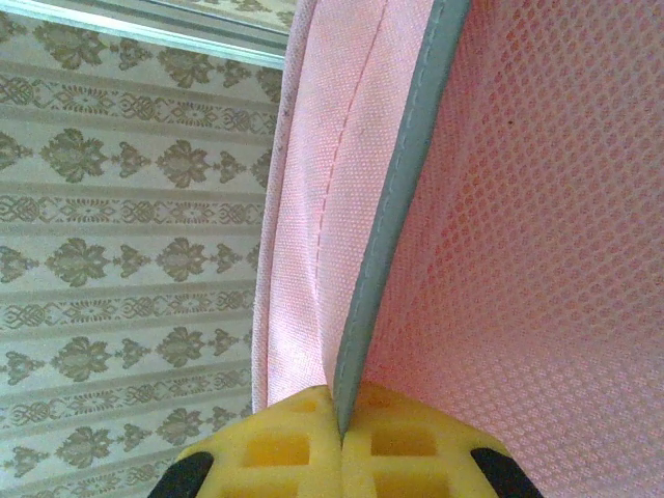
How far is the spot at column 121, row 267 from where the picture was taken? 571 mm.
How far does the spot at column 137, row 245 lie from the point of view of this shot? 575 mm.
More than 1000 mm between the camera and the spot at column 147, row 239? No.
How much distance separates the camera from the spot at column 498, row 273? 104 mm.
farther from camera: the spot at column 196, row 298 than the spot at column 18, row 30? Yes.
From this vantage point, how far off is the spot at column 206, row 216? 615 mm.
